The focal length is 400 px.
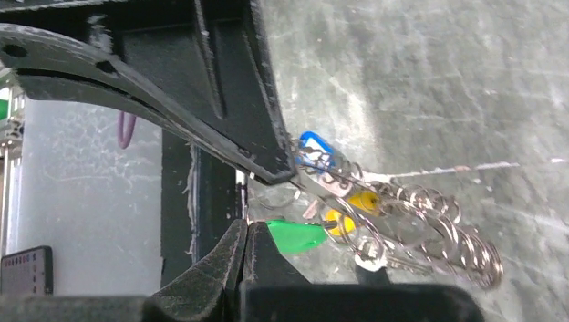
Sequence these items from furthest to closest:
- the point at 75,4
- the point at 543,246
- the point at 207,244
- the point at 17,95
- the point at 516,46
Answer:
the point at 17,95 > the point at 207,244 > the point at 516,46 > the point at 543,246 > the point at 75,4

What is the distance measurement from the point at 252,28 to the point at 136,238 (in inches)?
14.10

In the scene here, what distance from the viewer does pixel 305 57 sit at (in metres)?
0.356

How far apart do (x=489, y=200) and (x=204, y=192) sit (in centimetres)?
25.5

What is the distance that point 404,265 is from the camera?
28.1cm

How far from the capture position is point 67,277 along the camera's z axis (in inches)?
20.74

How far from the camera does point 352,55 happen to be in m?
0.330

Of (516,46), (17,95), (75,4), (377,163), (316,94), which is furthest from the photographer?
(17,95)

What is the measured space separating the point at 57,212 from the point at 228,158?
0.519 meters

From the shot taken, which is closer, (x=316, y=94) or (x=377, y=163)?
(x=377, y=163)

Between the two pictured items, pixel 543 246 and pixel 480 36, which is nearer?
pixel 543 246

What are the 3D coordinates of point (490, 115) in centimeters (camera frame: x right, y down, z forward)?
(13.4, -3.0, 26.6)

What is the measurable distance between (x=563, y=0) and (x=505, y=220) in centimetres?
13.9

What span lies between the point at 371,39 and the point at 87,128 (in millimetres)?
416

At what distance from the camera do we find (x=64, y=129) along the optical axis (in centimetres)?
58.3

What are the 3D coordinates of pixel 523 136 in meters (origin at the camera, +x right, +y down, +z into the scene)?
(0.149, -0.015, 0.253)

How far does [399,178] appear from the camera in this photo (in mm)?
293

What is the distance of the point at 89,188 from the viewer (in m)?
0.522

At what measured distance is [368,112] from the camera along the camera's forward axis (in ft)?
1.031

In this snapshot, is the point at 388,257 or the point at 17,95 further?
the point at 17,95

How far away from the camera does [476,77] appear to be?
27.4 cm

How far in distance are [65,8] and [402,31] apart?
0.242 m

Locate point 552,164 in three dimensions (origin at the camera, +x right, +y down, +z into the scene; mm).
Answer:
(160, 2, 243)
